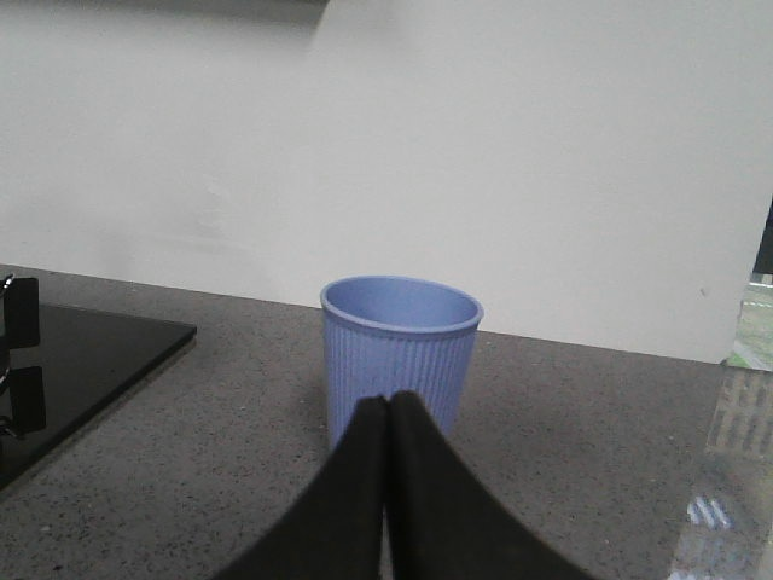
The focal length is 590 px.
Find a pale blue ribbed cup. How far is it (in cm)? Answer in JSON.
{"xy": [399, 358], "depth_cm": 26.1}
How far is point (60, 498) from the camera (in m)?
0.29
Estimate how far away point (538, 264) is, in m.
0.56
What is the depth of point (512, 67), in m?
0.51
